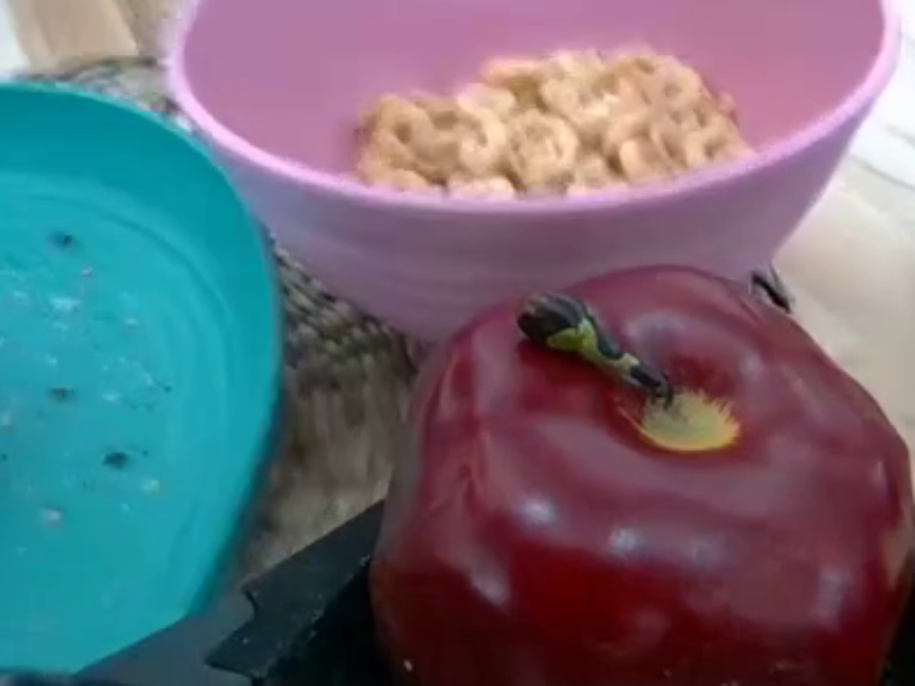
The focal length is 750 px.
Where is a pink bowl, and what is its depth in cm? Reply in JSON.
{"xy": [296, 49], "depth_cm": 19.1}
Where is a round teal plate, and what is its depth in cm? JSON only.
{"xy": [33, 236], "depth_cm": 22.0}
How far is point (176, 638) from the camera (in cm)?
6.3
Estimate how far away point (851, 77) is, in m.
0.17
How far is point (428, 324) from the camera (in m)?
0.15
